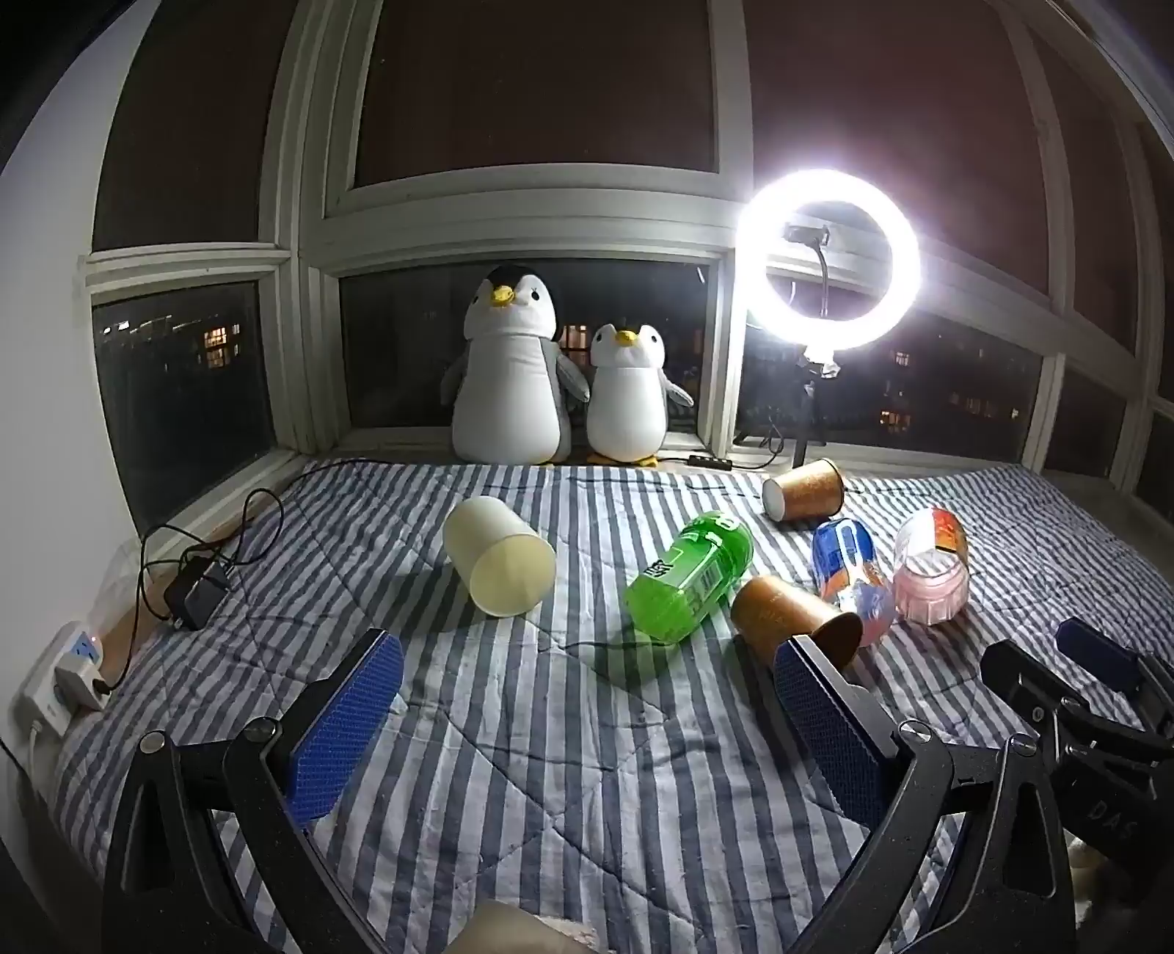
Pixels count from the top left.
**Question:** Which way would a fan aimed from the gold cup at (772, 610) at the white cup at (503, 561) push the air, left or right as seen by the camera?
A. left
B. right
**Answer:** A

**Question:** If you rotated the image a full 360 degrees, which side of the white cup at (503, 561) would the gold cup at (772, 610) be on, left or right?
A. left
B. right
**Answer:** B

